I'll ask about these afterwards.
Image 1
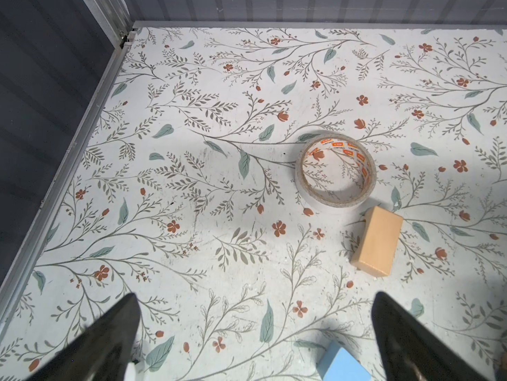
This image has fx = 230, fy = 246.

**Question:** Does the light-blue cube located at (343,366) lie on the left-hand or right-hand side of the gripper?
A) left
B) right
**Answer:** B

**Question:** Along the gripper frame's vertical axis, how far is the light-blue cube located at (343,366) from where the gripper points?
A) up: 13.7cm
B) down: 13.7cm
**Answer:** B

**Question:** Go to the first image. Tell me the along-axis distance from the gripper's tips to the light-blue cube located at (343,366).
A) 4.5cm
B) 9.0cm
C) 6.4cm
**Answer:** A

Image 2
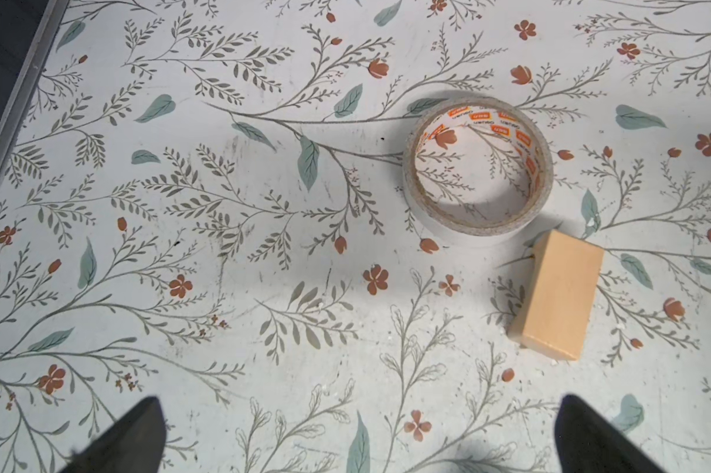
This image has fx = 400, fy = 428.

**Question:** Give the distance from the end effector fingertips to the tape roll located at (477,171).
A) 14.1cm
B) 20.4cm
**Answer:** B

